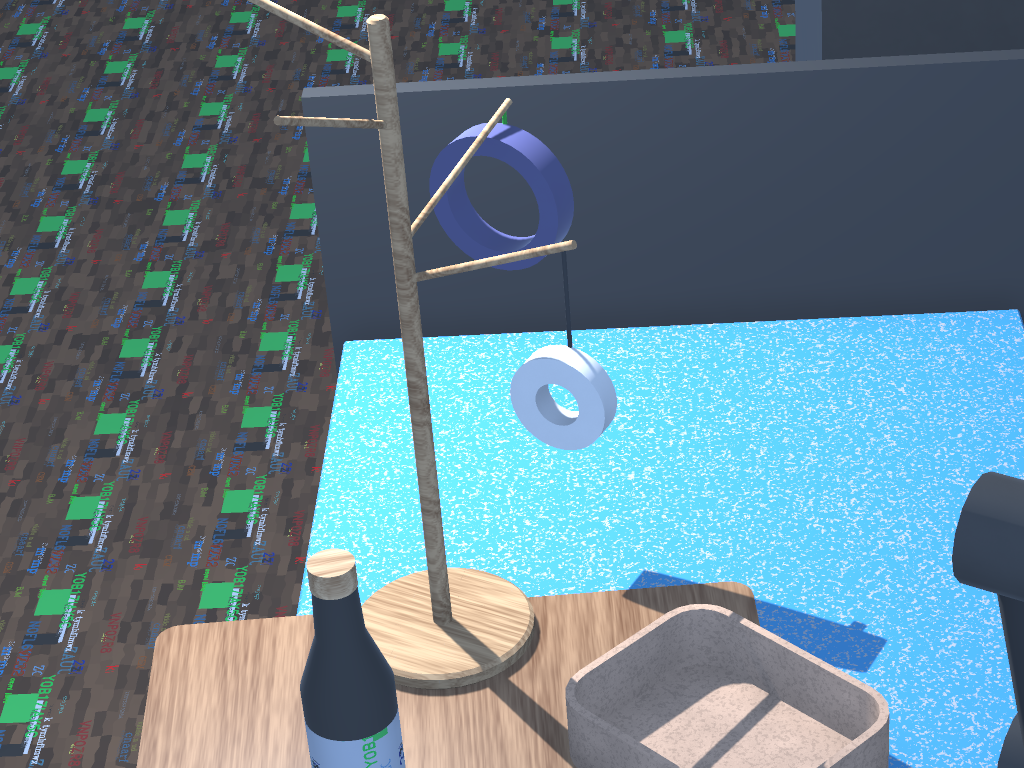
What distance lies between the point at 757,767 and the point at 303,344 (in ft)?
8.157

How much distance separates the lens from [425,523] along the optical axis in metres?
1.694

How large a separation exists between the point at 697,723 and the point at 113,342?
8.432 feet

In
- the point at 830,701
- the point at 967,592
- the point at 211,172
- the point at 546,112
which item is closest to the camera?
the point at 830,701

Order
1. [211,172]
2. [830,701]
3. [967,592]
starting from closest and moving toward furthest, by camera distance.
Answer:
[830,701] → [967,592] → [211,172]

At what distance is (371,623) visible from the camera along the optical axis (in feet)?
5.735

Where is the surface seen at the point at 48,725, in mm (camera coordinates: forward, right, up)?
(3186, -625, -461)

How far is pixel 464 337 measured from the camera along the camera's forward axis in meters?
2.124

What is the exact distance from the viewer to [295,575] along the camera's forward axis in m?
3.440

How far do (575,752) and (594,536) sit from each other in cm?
27.3

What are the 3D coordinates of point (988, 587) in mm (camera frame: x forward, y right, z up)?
(1157, 233, -100)

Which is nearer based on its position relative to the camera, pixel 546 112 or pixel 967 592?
pixel 967 592

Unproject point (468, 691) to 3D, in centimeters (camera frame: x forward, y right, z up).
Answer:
(169.4, -3.1, -22.1)

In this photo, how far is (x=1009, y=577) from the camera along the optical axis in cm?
114.0

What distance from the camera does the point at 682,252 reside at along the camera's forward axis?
2.076 m

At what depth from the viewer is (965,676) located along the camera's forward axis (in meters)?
1.670

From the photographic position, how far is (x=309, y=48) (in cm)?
508.5

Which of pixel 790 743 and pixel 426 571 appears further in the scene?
pixel 426 571

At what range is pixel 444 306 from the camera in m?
2.112

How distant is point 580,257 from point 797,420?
0.834 ft

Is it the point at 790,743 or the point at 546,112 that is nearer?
the point at 790,743

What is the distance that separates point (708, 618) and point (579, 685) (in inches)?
4.60

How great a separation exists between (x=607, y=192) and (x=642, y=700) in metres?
0.544
